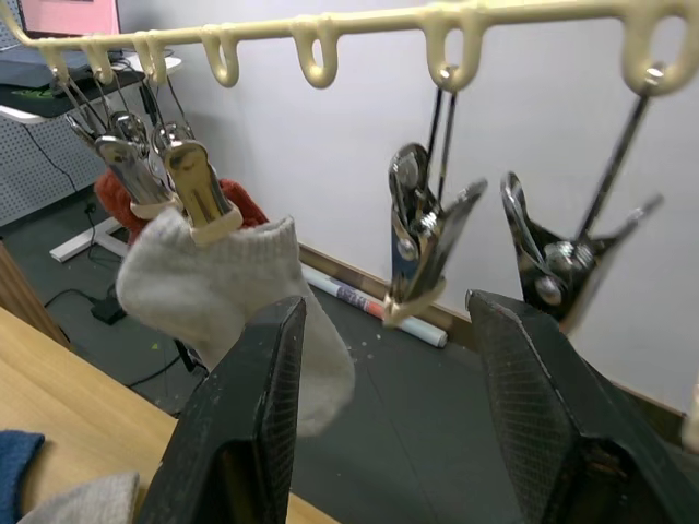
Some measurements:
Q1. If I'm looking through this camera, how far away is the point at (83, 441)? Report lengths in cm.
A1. 29.5

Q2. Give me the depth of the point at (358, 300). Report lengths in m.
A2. 1.286

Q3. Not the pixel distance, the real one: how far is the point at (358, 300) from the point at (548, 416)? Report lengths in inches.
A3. 48.2

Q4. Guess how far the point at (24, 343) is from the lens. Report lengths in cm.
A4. 35.8

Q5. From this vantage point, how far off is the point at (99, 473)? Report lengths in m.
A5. 0.278

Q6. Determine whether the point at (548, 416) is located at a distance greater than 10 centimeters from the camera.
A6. no

